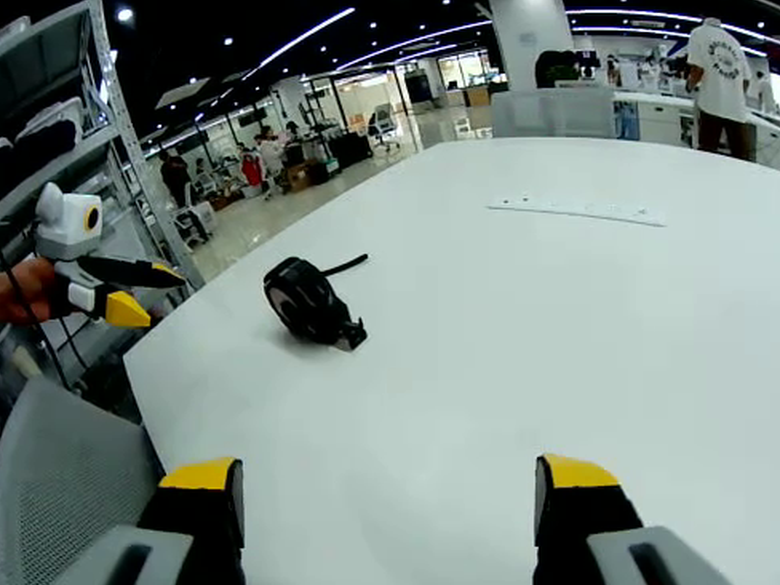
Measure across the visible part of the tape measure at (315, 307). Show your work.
Physical size ≈ 8.2 cm
Edge pixels: (315, 266), (315, 342)
Apparent size = 342 − 266 = 76 px
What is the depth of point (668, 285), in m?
0.272
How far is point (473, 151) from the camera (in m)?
0.905
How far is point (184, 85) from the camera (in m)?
3.820
